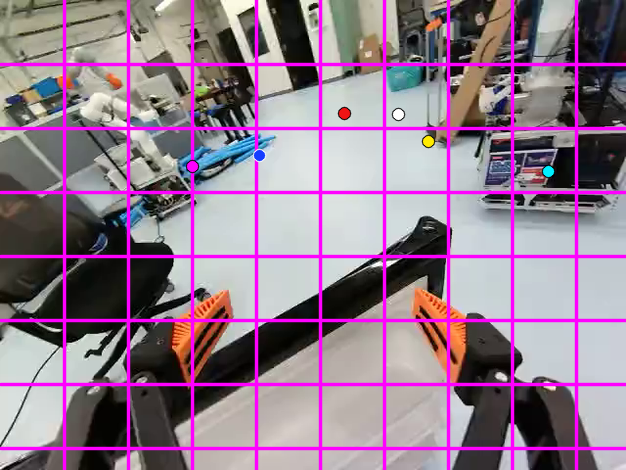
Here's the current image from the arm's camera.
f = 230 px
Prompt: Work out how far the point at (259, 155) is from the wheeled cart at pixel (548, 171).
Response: 3.06 m

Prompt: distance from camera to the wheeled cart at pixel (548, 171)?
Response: 1.05 m

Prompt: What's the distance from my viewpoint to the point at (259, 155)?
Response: 3.27 m

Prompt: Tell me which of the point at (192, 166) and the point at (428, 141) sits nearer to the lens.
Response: The point at (428, 141)

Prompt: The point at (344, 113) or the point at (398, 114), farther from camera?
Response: The point at (344, 113)

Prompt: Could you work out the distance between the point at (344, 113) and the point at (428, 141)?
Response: 1.92 m

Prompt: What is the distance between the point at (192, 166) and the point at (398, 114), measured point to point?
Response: 2.77 m

